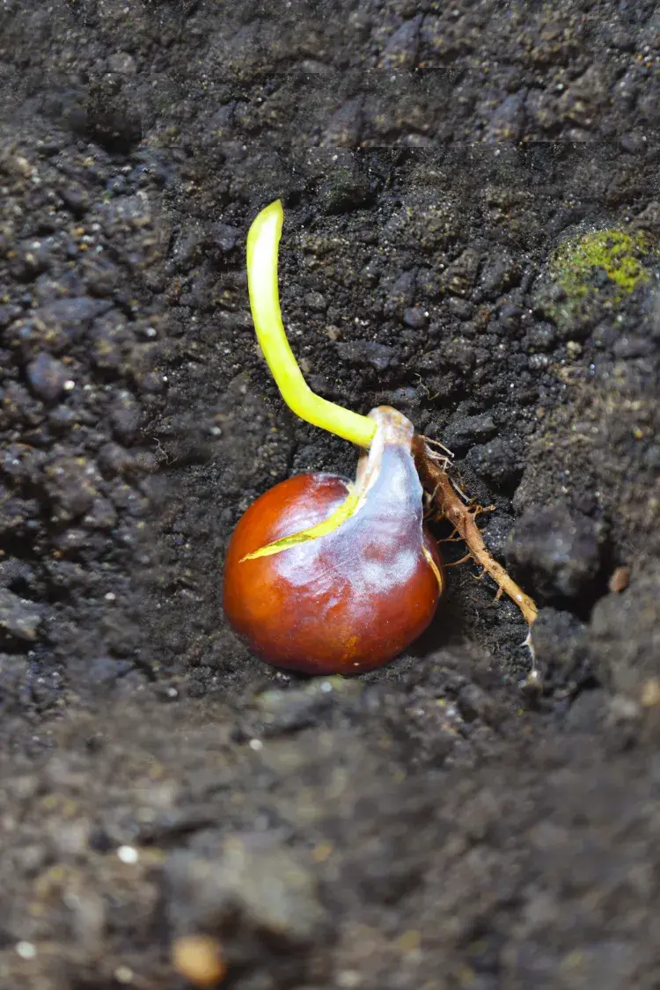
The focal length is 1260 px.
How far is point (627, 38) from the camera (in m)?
0.185
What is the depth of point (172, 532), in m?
0.188
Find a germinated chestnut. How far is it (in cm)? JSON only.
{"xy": [336, 562], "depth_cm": 17.6}
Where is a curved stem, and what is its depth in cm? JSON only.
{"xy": [279, 341], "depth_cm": 18.3}
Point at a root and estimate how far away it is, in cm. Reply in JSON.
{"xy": [468, 524], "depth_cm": 19.4}
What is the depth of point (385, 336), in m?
0.194
